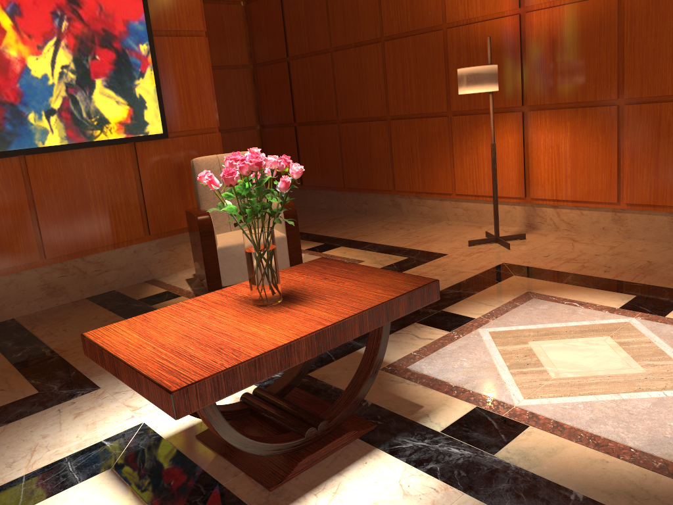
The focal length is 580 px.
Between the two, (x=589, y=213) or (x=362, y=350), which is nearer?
(x=362, y=350)

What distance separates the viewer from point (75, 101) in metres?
4.20

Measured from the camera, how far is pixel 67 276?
14.3 feet

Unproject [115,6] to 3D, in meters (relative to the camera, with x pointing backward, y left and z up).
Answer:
(-4.32, 1.64, 1.65)

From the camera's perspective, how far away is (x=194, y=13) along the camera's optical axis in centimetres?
481

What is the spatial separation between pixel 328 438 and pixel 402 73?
4.48 meters

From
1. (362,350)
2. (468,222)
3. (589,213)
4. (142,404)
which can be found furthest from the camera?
(468,222)

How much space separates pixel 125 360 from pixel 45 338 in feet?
7.24

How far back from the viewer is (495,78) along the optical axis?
4.37 m

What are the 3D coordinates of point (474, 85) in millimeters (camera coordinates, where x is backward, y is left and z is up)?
(-4342, -1031, 1073)

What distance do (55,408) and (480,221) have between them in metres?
4.08

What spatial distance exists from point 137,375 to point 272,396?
76 cm

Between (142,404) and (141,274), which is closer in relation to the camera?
(142,404)

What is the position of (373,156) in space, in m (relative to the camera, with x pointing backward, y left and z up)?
(-6.46, -0.41, 0.80)

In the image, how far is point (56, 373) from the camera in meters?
3.12

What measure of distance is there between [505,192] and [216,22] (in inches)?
170

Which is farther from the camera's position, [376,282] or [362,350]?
[362,350]

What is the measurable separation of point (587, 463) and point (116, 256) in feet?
12.3

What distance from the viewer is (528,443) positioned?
210 cm

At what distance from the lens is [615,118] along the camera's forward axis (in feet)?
14.6

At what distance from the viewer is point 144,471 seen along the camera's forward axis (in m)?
2.15

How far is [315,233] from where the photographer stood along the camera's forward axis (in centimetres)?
597

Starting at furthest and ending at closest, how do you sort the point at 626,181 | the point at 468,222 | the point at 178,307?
the point at 468,222 > the point at 626,181 > the point at 178,307
